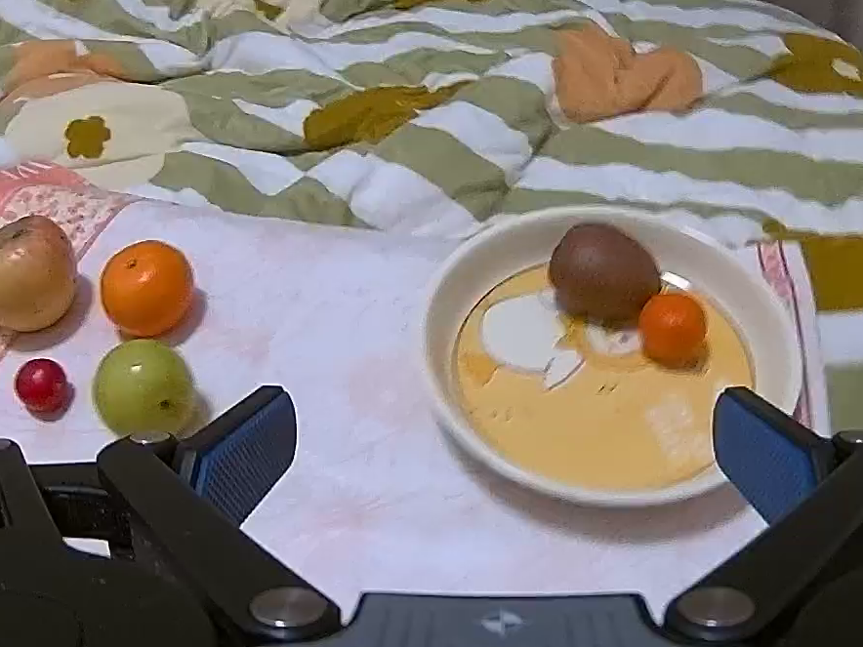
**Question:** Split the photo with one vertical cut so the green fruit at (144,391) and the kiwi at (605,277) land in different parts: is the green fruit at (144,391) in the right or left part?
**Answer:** left

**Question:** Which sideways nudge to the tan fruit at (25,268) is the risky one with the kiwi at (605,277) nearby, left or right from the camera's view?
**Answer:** right

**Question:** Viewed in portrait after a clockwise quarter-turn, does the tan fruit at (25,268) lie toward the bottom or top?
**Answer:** top

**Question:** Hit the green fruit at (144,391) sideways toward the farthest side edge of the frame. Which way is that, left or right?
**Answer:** right

